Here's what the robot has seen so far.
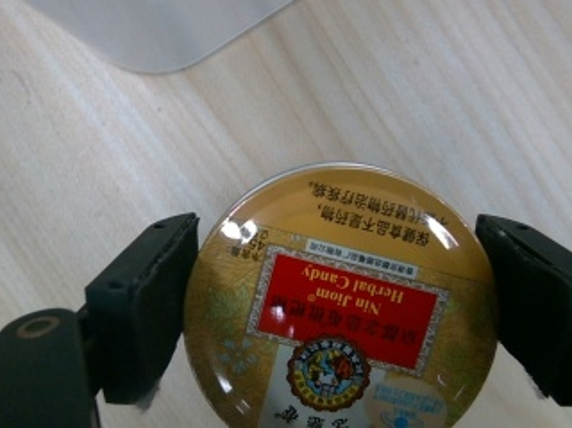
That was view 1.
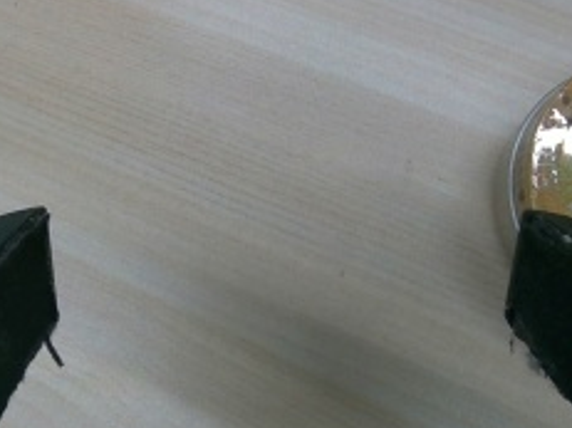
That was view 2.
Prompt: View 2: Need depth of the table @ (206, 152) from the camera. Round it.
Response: Estimated at 16cm.

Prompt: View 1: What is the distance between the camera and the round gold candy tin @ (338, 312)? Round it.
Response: Maybe 7cm.

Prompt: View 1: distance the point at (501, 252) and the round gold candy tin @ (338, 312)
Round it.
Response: Around 4cm, point to point.

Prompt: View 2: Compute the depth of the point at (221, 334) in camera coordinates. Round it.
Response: The camera is 15cm from the point at (221, 334).

